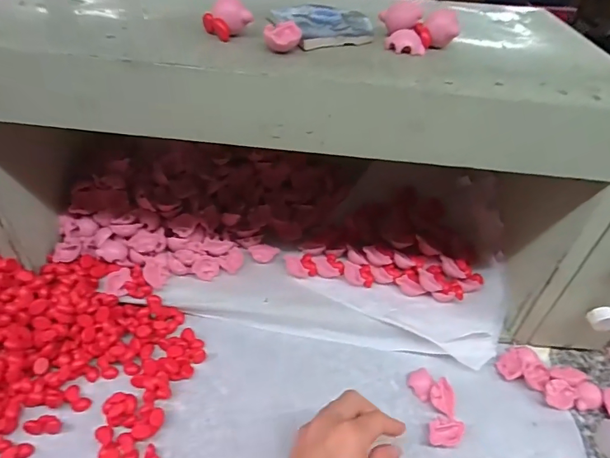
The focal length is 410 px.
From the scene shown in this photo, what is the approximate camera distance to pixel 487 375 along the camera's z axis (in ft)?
1.475

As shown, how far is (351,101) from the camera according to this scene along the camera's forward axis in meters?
0.302

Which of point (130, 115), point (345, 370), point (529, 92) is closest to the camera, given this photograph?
point (529, 92)

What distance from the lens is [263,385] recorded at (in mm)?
433

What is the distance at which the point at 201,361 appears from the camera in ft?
1.460

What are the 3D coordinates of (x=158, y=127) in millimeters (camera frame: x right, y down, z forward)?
(-119, -82, 335)

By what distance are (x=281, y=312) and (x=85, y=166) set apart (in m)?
0.310

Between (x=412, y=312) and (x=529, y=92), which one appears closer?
(x=529, y=92)

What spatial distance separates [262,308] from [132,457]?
0.622 feet

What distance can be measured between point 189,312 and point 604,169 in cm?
43.3

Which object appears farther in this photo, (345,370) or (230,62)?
(345,370)

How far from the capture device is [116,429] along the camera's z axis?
1.269ft

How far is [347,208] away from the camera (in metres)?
0.606

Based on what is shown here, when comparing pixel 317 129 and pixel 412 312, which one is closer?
pixel 317 129

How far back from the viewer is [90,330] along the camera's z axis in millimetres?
440

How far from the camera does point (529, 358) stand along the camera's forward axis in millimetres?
454

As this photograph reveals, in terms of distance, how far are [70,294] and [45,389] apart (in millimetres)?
95

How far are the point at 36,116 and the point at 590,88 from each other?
0.435m

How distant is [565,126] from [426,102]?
101mm

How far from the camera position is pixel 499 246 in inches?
20.56

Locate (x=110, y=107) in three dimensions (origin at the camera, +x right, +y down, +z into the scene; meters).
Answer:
(-0.154, -0.096, 0.325)

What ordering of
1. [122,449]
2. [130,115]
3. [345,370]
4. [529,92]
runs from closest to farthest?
[529,92] → [130,115] → [122,449] → [345,370]

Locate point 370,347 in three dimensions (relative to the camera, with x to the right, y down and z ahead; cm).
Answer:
(7.5, 13.4, 46.6)
